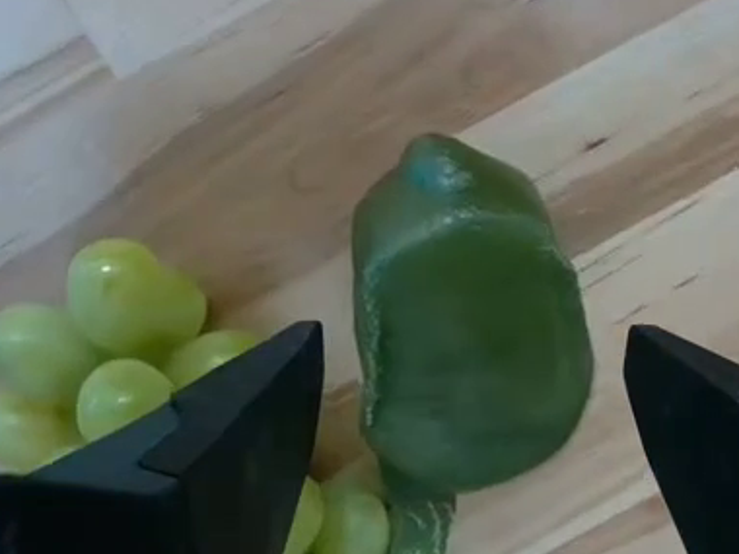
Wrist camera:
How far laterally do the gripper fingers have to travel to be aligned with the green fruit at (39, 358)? Left 8.3 centimetres
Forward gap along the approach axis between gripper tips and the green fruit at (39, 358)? 0.6 centimetres
